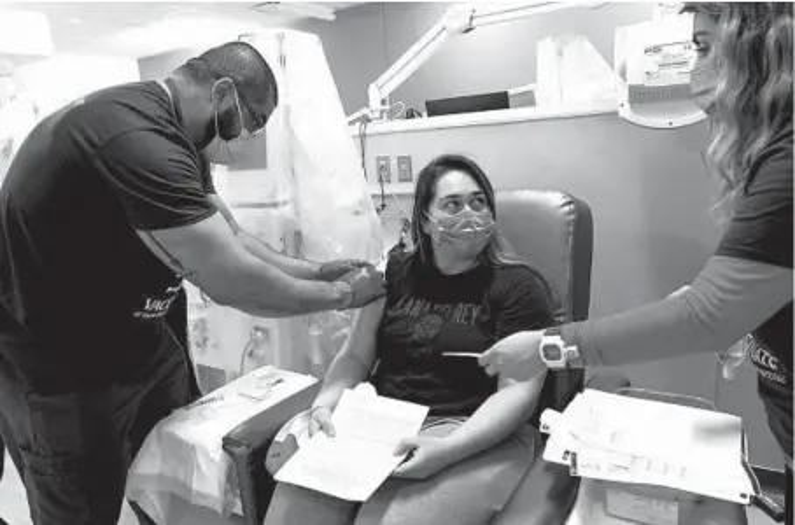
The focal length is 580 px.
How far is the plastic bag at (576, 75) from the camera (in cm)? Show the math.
Edge pixels: (535, 82), (617, 82)
Physical size ≈ 30.6 cm
Apparent size = 617 - 535 = 82 px
Depth = focal length * physical size / apparent size = 580 * 30.6 / 82 = 216.4 cm
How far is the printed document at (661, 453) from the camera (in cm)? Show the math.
Edge pixels: (541, 427), (743, 461)
Physical size ≈ 38.2 cm
Apparent size = sqrt((743 - 541)^2 + (461 - 427)^2) = 205 px
Depth = focal length * physical size / apparent size = 580 * 38.2 / 205 = 108.1 cm
